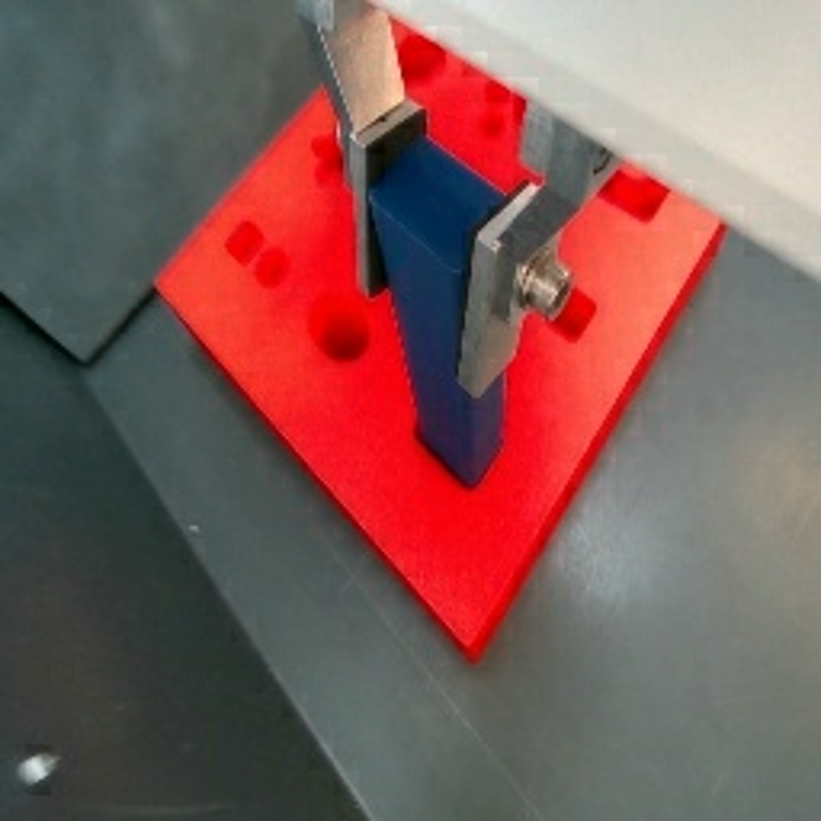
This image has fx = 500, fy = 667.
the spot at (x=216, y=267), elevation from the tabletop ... 4.9 centimeters
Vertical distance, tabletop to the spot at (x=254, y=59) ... 3.8 centimeters
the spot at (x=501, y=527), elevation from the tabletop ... 4.8 centimeters
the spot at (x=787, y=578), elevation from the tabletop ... 0.0 centimeters
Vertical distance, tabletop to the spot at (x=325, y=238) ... 4.9 centimeters
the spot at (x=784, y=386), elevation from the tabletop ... 0.0 centimeters
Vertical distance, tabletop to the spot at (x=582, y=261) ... 4.9 centimeters
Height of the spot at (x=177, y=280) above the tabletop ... 4.9 centimeters
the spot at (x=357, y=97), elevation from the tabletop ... 17.1 centimeters
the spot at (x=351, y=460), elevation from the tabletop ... 4.9 centimeters
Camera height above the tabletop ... 25.2 centimeters
